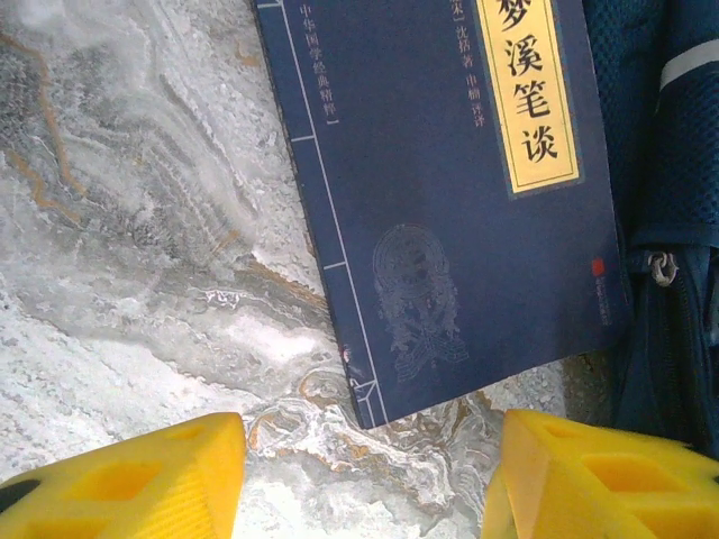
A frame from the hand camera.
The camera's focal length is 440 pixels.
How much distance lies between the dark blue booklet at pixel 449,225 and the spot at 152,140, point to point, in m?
approximately 0.12 m

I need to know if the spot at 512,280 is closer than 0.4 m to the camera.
yes

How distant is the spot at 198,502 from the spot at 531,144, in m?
approximately 0.18 m

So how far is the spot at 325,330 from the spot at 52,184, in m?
approximately 0.11 m

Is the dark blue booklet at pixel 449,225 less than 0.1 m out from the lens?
no

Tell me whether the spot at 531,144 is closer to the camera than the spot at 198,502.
no

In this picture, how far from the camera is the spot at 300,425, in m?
approximately 0.18 m

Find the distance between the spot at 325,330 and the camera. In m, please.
approximately 0.18 m

